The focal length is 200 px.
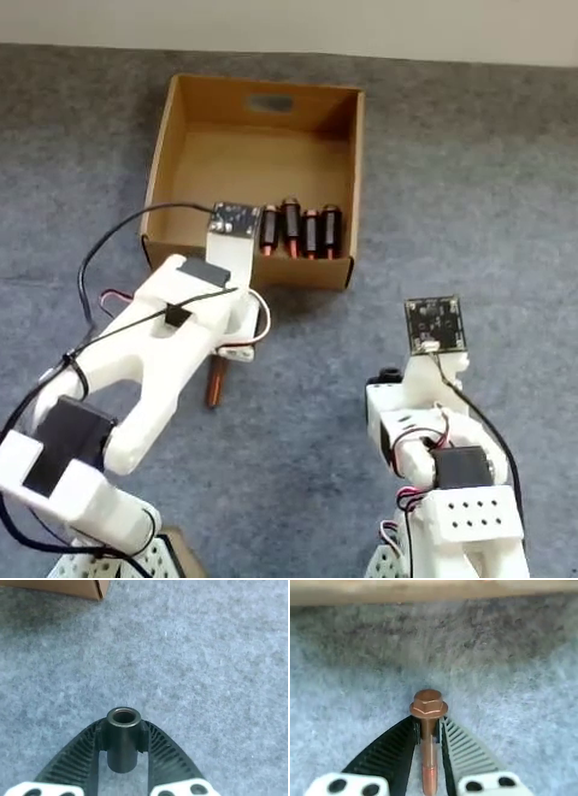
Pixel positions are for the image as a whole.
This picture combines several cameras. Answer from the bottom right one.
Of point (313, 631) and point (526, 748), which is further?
point (526, 748)

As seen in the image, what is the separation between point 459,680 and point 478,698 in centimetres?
1.5

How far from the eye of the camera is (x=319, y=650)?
10.4cm

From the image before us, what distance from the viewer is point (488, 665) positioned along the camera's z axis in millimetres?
105

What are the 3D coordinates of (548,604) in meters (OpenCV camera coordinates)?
(0.053, -0.038, 0.094)

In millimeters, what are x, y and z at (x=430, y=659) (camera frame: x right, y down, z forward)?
(-2, -15, 105)

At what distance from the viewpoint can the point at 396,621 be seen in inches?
3.91

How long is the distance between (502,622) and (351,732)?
0.103 metres

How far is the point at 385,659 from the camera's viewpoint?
105 mm

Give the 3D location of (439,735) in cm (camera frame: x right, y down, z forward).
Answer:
(0.3, 2.5, 10.7)

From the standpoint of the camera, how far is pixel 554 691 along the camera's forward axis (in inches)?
4.31

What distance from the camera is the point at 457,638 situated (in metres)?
0.101

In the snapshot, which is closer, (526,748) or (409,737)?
(409,737)

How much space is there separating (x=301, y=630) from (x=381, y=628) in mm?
41

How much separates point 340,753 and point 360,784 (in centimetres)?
6.4

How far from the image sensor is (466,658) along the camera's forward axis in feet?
0.342

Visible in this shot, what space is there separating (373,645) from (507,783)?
0.281 feet

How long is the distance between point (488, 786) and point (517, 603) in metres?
0.079

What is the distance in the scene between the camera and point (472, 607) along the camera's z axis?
0.096 metres

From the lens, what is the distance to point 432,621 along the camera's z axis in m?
0.099
